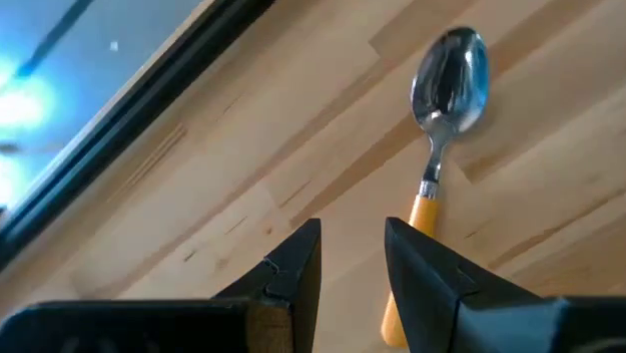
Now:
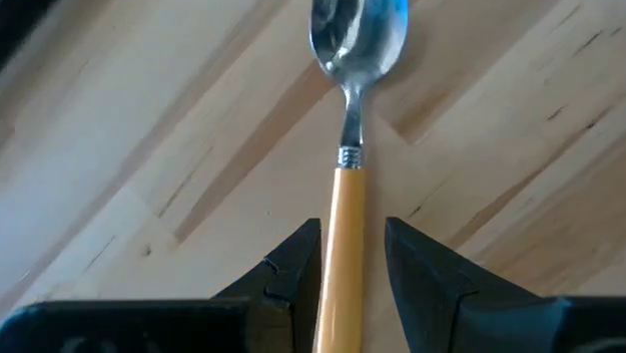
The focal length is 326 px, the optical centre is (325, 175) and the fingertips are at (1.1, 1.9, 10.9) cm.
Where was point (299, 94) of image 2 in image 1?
[396, 137]
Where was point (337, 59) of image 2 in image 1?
[428, 115]
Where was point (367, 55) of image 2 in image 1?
[450, 115]
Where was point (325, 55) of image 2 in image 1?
[419, 110]
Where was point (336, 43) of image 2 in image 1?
[430, 102]
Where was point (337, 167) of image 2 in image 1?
[417, 195]
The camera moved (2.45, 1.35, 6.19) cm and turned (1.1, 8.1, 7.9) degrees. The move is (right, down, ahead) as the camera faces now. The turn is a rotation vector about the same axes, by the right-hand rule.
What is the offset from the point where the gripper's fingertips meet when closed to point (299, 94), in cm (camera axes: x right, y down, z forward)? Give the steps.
Match in image 1: (396, 137)
Lens distortion: small
Corrected for the turn = (396, 137) rotated by (-1.1, -8.1, -7.9) degrees = (344, 138)
Disparity in x = 344 - 299 = 45 px
Pixels from centre = 344 - 325 = 19 px
Depth = (focal length * move right - pixels from centre * move ahead) / disparity = (326 * 2.45 - 19 * 6.19) / 45 = (798.7 - 117.61) / 45 = 681.09 / 45 = 15.1 cm
Right of the camera = (x - centre x) * depth / focal length = (299 - 325) * 15.1 / 326 = -1.2 cm
Down from the camera = (y - centre y) * depth / focal length = (94 - 175) * 15.1 / 326 = -3.8 cm
Offset = (right, down, depth) - fingertips = (-1.2, -3.8, 15.1) - (1.1, 1.9, 10.9) = (-2.3, -5.7, 4.2) cm
Between the fingers? no
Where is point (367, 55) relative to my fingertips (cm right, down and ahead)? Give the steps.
Match in image 1: (450, 115)
Lens distortion: small
Corrected for the turn = (450, 115) rotated by (-1.1, -8.1, -7.9) degrees = (391, 111)
Disparity in y = 111 - 55 = 56 px
Pixels from centre = 111 - 175 = -64 px
Depth = (focal length * move down - pixels from centre * move ahead) / disparity = (326 * 1.35 - (-64) * 6.19) / 56 = (440.1 - (-396.16)) / 56 = 836.26 / 56 = 14.9 cm
Right of the camera = (x - centre x) * depth / focal length = (367 - 325) * 14.9 / 326 = 1.9 cm
Down from the camera = (y - centre y) * depth / focal length = (55 - 175) * 14.9 / 326 = -5.5 cm
Offset = (right, down, depth) - fingertips = (1.9, -5.5, 14.9) - (1.1, 1.9, 10.9) = (0.8, -7.4, 4.0) cm
Between the fingers? no
